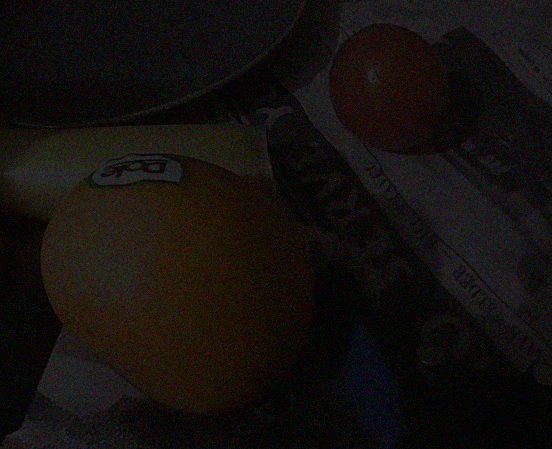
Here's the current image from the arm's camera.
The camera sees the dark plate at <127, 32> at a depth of 20 cm.
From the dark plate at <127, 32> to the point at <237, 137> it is 12 cm.
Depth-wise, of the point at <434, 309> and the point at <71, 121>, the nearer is the point at <434, 309>.
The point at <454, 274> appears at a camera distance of 13 cm.
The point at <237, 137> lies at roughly 12 cm from the camera.
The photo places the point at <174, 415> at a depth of 11 cm.
